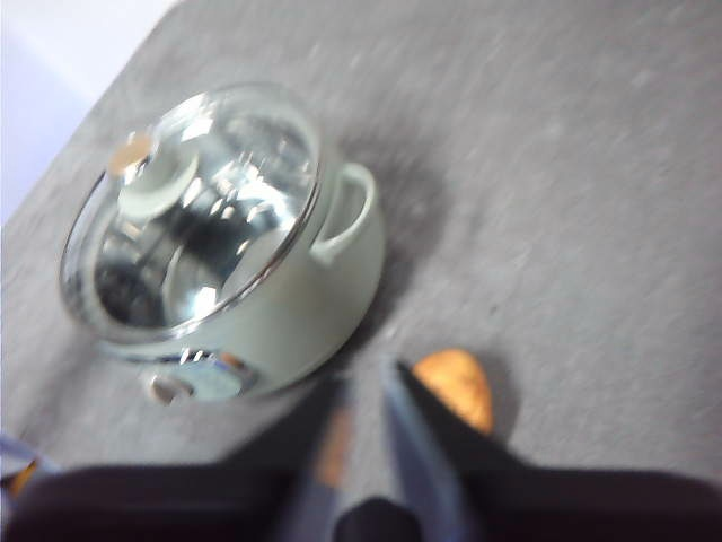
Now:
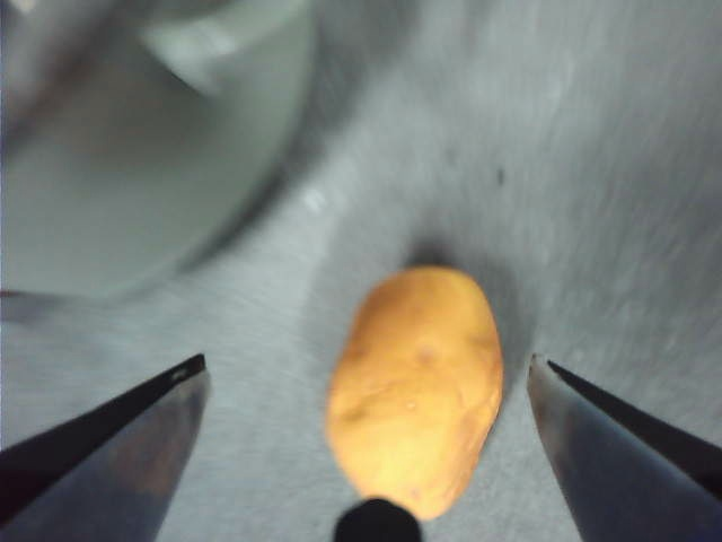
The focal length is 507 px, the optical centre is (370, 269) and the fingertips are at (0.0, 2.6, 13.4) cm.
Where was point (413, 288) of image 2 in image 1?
[432, 355]
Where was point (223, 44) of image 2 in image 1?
[339, 247]
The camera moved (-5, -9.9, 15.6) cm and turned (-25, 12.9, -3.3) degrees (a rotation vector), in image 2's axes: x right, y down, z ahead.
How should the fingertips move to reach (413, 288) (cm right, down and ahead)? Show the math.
Same point in image 1: (432, 355)
Lens distortion: small
Corrected for the turn = (432, 355) rotated by (25, -12.9, 3.3) degrees = (317, 129)
Disparity in y = 129 − 288 = -159 px
Pixels from centre = 129 − 269 = -140 px
Depth = (focal length × move down − pixels from centre × move ahead) / disparity = (507 × (-9.9) − (-140) × 15.6) / (-159) = (-5019.3 − (-2184)) / (-159) = -2835.3 / (-159) = 17.8 cm
Right of the camera = (x − centre x) × depth / focal length = (413 − 370) × 17.8 / 507 = 1.5 cm
Down from the camera = (y − centre y) × depth / focal length = (288 − 269) × 17.8 / 507 = 0.7 cm
Offset = (right, down, depth) − fingertips = (1.5, 0.7, 17.8) − (0.0, 2.6, 13.4) = (1.5, -1.9, 4.4) cm
Between the fingers? no
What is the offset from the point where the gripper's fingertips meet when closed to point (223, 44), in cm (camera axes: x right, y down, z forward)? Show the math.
Same point in image 1: (339, 247)
Lens distortion: small
Corrected for the turn = (339, 247) rotated by (25, -12.9, 3.3) degrees = (216, -8)
Disparity in y = -8 − 44 = -52 px
Pixels from centre = -8 − 269 = -277 px
Depth = (focal length × move down − pixels from centre × move ahead) / disparity = (507 × (-9.9) − (-277) × 15.6) / (-52) = (-5019.3 − (-4321.2)) / (-52) = -698.1 / (-52) = 13.4 cm
Right of the camera = (x − centre x) × depth / focal length = (223 − 370) × 13.4 / 507 = -3.9 cm
Down from the camera = (y − centre y) × depth / focal length = (44 − 269) × 13.4 / 507 = -5.9 cm
Offset = (right, down, depth) − fingertips = (-3.9, -5.9, 13.4) − (0.0, 2.6, 13.4) = (-3.9, -8.5, 0.0) cm
Between the fingers? no
